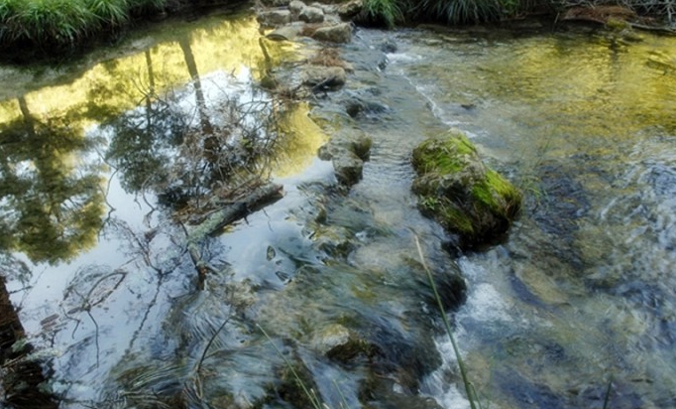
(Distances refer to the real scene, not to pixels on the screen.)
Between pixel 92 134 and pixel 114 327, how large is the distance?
134 inches

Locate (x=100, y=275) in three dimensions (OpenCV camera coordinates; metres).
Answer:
(-1.72, 0.51, 3.73)

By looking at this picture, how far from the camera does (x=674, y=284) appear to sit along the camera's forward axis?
12.7ft

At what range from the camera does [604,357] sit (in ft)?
10.9

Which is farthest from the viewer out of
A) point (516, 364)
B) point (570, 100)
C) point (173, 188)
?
point (570, 100)

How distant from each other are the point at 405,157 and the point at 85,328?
3.48 meters

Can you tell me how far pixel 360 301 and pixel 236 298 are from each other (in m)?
0.83

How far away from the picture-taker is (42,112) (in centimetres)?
660

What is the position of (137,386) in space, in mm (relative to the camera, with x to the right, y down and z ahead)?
(-1095, 992, 2813)

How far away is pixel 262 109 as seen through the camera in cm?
592

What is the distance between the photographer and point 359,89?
23.3 ft

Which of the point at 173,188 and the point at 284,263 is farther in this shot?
the point at 173,188

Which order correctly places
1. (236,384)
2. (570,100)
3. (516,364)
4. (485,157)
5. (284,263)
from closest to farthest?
(236,384)
(516,364)
(284,263)
(485,157)
(570,100)

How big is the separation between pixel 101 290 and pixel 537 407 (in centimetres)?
289

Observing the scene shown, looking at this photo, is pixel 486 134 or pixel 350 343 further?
pixel 486 134

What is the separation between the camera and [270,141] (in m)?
5.40

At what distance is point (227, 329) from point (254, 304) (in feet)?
0.96

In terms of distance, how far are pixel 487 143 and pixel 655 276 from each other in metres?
2.47

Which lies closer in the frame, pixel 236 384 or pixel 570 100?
pixel 236 384

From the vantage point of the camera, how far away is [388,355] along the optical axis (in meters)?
3.15

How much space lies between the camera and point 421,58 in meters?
8.82

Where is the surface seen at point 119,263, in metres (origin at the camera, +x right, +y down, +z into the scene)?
(-1.64, 0.44, 3.86)

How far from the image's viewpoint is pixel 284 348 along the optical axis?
305cm
